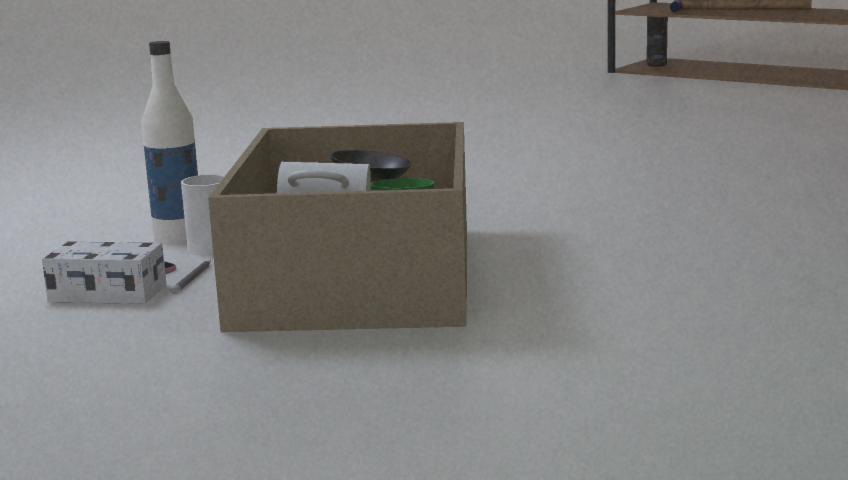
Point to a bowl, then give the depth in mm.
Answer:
(374, 161), 1751 mm

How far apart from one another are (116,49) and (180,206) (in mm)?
2322

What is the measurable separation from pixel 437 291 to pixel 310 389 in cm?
22.7

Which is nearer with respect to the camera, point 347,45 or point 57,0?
point 347,45

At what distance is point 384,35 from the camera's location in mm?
4088

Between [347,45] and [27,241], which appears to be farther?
[347,45]

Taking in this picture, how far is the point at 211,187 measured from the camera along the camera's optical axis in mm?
1781

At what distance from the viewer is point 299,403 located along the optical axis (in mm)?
1294

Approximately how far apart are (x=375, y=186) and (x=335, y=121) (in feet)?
3.737

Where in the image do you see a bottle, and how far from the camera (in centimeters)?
(167, 149), 182.0 centimeters

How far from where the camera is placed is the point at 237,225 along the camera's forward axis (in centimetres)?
146.2

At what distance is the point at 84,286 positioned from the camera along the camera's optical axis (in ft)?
5.309

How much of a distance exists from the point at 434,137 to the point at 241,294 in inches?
18.17

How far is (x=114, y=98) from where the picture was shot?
10.240ft

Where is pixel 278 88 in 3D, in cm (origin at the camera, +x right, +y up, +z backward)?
(-37.4, 39.0, -317.1)

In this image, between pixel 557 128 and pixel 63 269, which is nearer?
pixel 63 269

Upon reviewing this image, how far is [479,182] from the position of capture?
215.9 cm

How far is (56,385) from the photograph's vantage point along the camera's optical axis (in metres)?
1.364

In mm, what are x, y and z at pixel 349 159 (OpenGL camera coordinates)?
(-105, 114, -1740)
